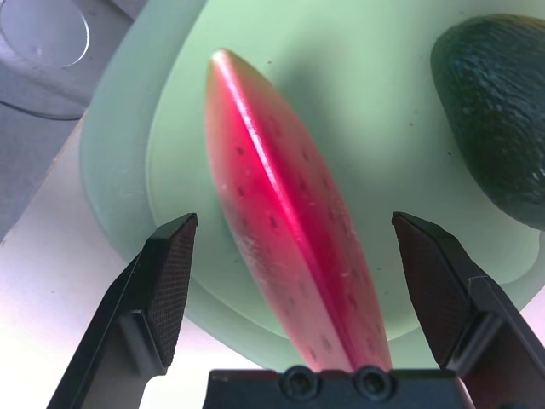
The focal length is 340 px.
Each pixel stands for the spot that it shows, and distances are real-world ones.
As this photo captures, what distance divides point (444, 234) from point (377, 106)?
69 mm

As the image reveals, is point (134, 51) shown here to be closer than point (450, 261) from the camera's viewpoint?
No

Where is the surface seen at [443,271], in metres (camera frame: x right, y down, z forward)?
(0.048, 0.018, 0.091)

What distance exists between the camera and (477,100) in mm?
124

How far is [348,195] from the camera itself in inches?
5.90

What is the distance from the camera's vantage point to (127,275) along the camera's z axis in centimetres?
8.8

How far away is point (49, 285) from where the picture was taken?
0.158 meters

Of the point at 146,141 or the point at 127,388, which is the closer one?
the point at 127,388

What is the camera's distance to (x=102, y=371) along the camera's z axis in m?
0.067

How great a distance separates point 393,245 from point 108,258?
0.132 meters

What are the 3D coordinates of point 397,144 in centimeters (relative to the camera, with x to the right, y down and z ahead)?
(5.8, -2.7, 14.9)

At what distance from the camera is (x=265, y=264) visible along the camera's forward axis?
0.113m

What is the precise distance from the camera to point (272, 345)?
0.545ft

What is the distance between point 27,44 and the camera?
0.935ft

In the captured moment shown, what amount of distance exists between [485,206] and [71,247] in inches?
7.50

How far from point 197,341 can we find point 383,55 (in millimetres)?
157

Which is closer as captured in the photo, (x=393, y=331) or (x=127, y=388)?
(x=127, y=388)

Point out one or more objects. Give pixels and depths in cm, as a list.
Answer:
- watermelon wedge (289,247): 9.5 cm
